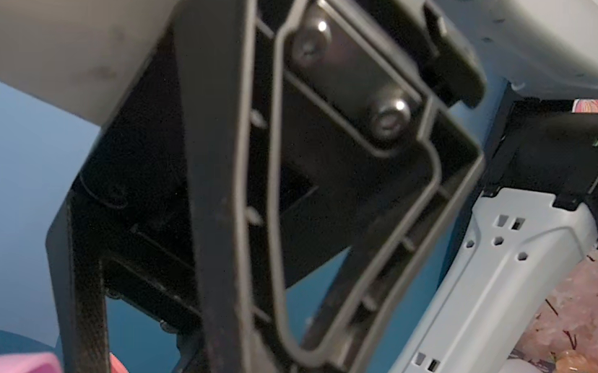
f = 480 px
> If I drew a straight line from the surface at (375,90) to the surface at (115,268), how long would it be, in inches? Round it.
3 in or so.
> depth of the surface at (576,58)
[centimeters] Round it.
The depth is 35 cm.
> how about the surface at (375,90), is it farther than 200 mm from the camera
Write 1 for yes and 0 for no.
0
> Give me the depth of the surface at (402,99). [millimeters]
I'd say 115 mm.
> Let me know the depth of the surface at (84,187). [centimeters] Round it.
Estimated at 13 cm.
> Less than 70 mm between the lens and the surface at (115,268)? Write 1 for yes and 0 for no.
0
